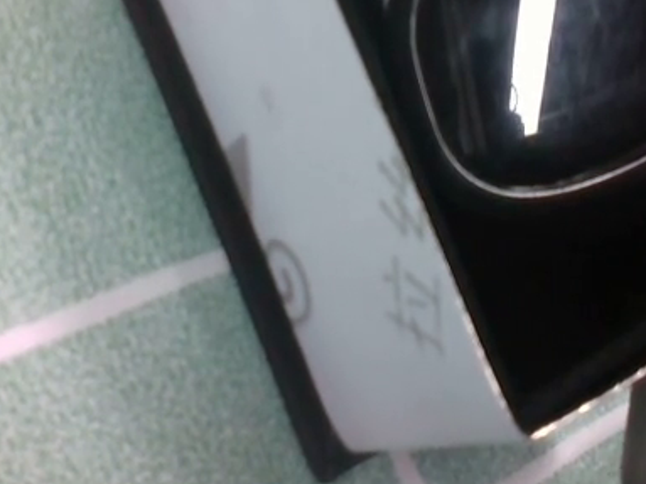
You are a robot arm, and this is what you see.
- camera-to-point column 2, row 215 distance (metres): 0.109
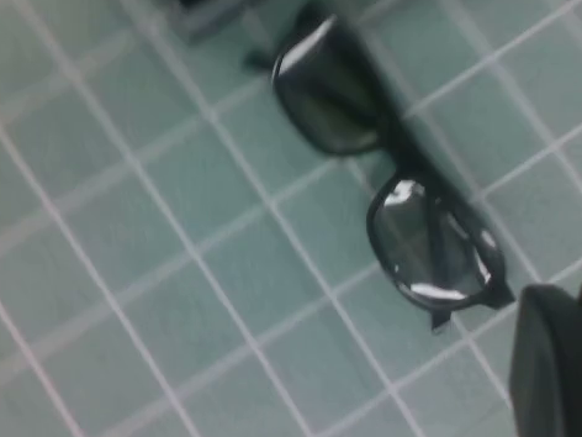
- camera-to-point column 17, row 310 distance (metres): 0.309
